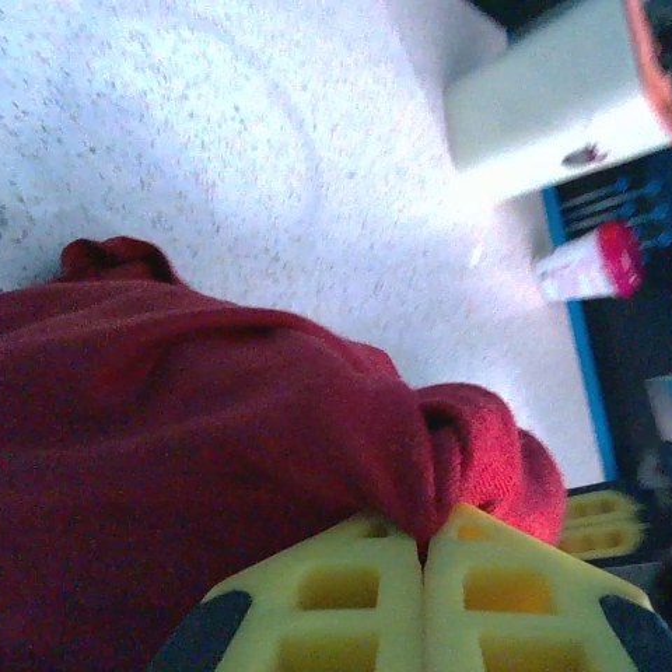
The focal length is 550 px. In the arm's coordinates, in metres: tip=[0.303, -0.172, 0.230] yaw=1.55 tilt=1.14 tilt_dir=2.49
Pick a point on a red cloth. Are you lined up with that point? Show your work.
Red cloth: pixel (188, 490)
Where the gripper would land if lowered vertically: (4, 530)
Offset right in the picture ≈ -0.022 m (measured in the arm's xy plane; from this camera angle, the point appears right of the landing spot)
Offset up in the picture ≈ 0.008 m
Picture right, in the arm's axes = (cos(yaw), sin(yaw)) = (cos(1.55), sin(1.55)) = (0.021, 1.000)
Picture up, in the arm's axes = (-sin(yaw), cos(yaw)) = (-1.000, 0.021)
Move = offset right × picture right + offset up × picture up = -0.022 × (0.021, 1.000) + 0.008 × (-1.000, 0.021) = (-0.008, -0.022) m
New position = tip + move = (0.303, -0.172) + (-0.008, -0.022) = (0.295, -0.194) m
Length of the move = √((-0.008)² + (-0.022)²) = 0.023 m
Lined up (within 0.02 m)? 0.023 ≥ 0.02, so no
